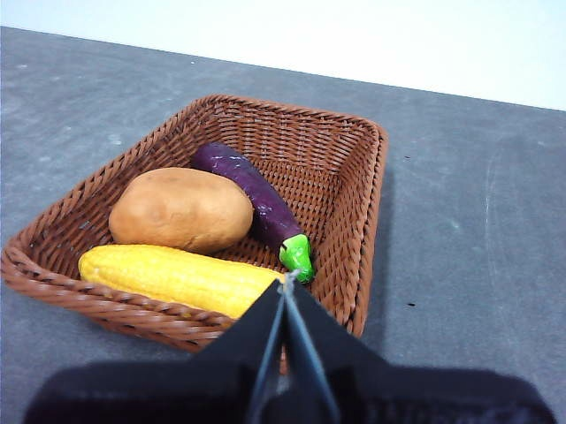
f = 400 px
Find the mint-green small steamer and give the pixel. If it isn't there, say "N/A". N/A
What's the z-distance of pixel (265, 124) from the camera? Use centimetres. 40.2 centimetres
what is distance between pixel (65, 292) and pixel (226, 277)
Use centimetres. 7.9 centimetres
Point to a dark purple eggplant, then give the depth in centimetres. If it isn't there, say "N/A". (256, 203), 29.5 centimetres
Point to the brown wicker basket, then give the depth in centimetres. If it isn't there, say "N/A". (349, 172), 36.9 centimetres
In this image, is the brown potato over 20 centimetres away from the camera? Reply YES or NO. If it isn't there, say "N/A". YES
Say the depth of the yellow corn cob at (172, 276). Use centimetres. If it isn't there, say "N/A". 22.3 centimetres
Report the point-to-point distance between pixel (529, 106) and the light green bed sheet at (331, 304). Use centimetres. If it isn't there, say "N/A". N/A
